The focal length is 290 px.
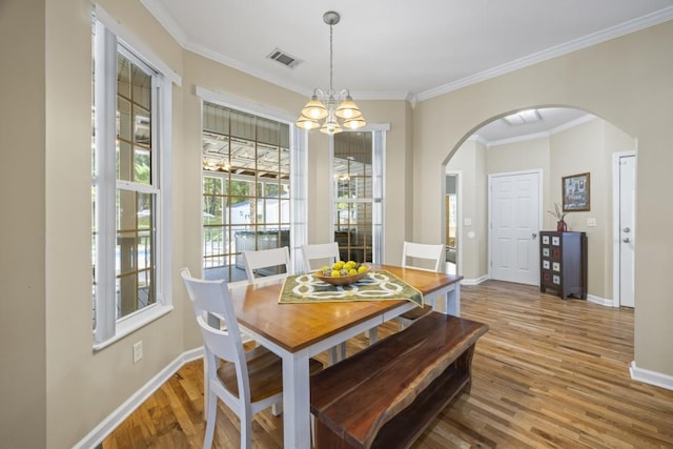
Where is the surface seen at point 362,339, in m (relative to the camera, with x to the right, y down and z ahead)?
(0.26, 1.17, 2.92)

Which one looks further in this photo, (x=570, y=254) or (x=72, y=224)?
(x=570, y=254)

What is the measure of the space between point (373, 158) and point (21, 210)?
3097mm

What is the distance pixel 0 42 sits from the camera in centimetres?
126

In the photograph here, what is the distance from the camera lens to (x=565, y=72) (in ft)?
8.48

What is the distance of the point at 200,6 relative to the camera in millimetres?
2078

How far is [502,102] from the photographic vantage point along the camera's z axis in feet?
9.78

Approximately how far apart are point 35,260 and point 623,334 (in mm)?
4767

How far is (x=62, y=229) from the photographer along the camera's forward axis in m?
1.43

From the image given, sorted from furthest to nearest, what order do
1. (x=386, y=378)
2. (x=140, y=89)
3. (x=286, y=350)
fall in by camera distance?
1. (x=140, y=89)
2. (x=386, y=378)
3. (x=286, y=350)

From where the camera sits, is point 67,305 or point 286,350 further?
point 67,305

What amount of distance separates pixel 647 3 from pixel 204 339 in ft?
11.8

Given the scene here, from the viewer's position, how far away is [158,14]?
208 centimetres

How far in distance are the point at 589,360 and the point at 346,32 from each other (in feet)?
11.4

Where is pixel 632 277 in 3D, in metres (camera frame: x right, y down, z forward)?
(3.89, 0.69, 3.76)

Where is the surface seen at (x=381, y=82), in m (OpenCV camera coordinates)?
(0.51, -1.62, 3.26)

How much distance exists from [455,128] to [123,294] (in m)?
3.54

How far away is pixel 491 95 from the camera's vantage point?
10.0 feet

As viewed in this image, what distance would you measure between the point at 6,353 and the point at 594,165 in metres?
6.18

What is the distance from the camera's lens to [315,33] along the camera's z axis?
7.79ft

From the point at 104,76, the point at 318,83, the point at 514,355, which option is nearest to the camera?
the point at 104,76

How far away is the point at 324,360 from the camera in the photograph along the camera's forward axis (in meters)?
2.53

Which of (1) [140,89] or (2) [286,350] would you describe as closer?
(2) [286,350]
